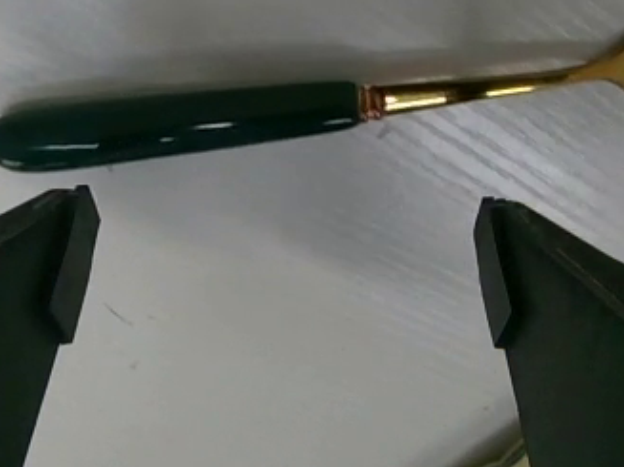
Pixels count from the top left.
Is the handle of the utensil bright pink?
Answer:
No, the handle is dark green.
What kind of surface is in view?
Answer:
A pale grey, scuffed surface
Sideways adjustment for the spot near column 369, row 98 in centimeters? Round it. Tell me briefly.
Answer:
2 centimetres right or so.
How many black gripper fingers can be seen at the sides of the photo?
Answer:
Two
